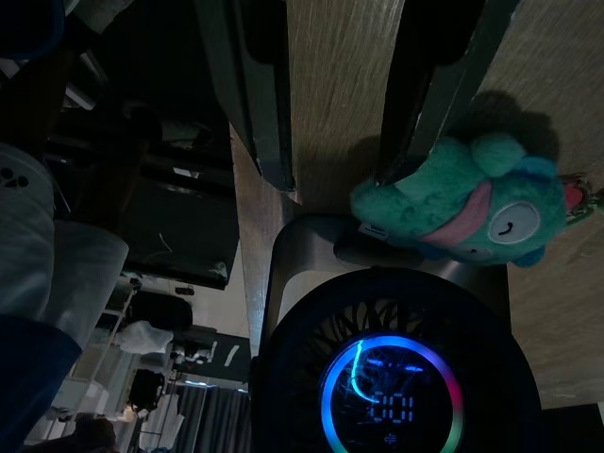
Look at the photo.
the teal plush toy @ x=483, y=203 distance from lens (m) ... 0.18
the teal plush toy @ x=483, y=203 measured length (m) ... 0.10
